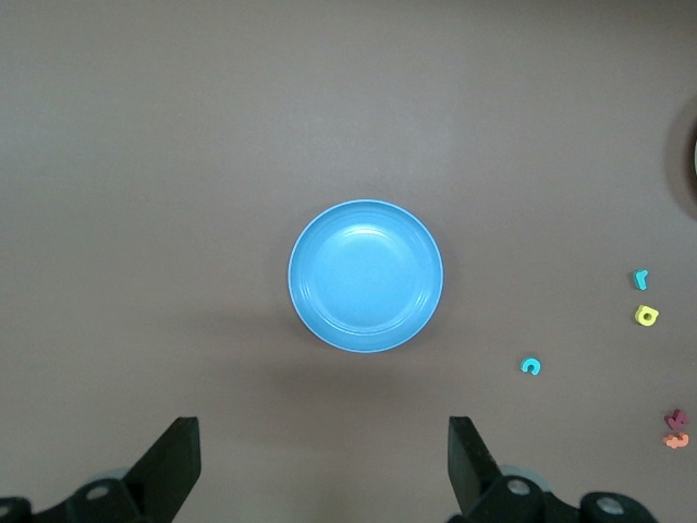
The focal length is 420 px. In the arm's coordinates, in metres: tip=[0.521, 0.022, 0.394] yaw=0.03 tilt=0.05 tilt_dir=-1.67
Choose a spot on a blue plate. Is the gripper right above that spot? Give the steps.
Blue plate: pixel (367, 276)
Spot straight below the gripper: (346, 272)
Offset right in the image ≈ 0.028 m
Offset up in the image ≈ -0.005 m
Image right, in the arm's axes = (cos(yaw), sin(yaw)) = (cos(0.03), sin(0.03)) = (1.000, 0.030)
Image up, in the arm's axes = (-sin(yaw), cos(yaw)) = (-0.030, 1.000)
Move = offset right · image right + offset up · image up = 0.028 · (1.000, 0.030) + (-0.005) · (-0.030, 1.000) = (0.028, -0.004) m
Goal = tip + move = (0.521, 0.022) + (0.028, -0.004) = (0.549, 0.018) m
Distance to move = √(0.028² + (-0.004)²) = 0.028 m
Lined up (within 0.02 m)? 0.028 ≥ 0.02, so no
